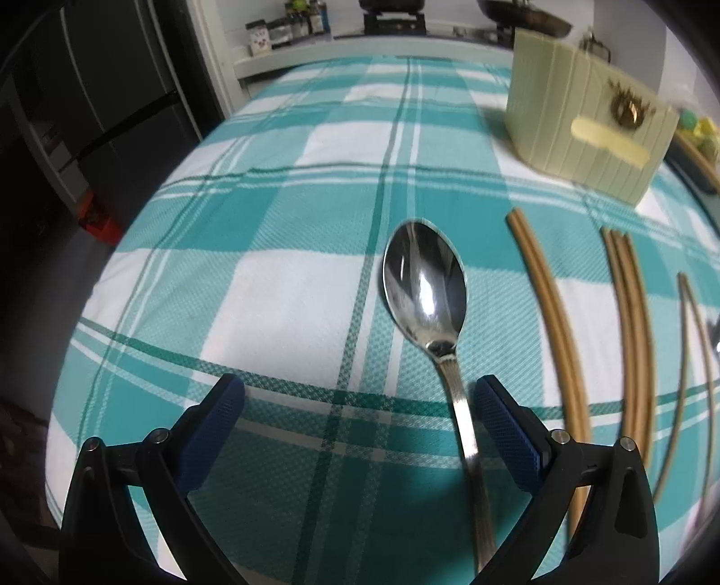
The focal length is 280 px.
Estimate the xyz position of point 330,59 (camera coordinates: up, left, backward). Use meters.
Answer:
(0.551, 0.063, -0.464)

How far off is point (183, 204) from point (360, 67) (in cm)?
45.1

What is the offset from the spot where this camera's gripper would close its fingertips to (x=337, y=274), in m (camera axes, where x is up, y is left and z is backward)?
(0.047, 0.011, -0.018)

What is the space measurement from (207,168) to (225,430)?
26.1 centimetres

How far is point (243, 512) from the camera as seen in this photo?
0.289 ft

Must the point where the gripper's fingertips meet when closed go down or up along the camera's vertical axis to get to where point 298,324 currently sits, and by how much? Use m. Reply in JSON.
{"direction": "up", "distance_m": 0.022}

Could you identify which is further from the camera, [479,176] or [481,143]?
[481,143]

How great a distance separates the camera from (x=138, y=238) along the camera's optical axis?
0.197m

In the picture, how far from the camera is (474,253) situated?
14.8 cm

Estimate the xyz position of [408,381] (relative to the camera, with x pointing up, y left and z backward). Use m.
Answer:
(-0.036, -0.022, -0.115)

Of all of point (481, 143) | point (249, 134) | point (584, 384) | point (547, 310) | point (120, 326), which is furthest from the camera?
point (249, 134)

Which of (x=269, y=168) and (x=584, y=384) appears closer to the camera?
(x=584, y=384)

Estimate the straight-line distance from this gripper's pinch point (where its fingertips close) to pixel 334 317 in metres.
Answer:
0.028

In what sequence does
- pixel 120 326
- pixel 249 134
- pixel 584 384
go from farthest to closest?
pixel 249 134 → pixel 120 326 → pixel 584 384

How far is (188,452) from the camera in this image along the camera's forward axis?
0.061 metres

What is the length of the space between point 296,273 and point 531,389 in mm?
136

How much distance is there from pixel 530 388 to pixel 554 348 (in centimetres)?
2.6

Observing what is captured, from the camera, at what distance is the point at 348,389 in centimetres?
11.6

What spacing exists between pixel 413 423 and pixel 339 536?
0.059 m

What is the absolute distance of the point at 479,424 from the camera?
102 mm

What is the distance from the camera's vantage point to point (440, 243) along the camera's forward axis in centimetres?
13.1

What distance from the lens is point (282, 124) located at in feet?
0.889

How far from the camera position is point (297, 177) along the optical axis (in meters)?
0.203

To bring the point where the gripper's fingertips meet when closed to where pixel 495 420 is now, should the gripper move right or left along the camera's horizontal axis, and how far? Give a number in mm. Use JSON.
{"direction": "right", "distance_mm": 51}

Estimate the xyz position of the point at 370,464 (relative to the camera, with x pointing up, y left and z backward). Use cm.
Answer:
(-6.7, -0.5, -9.8)

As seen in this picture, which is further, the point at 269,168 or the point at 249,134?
the point at 249,134

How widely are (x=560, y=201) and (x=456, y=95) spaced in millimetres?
237
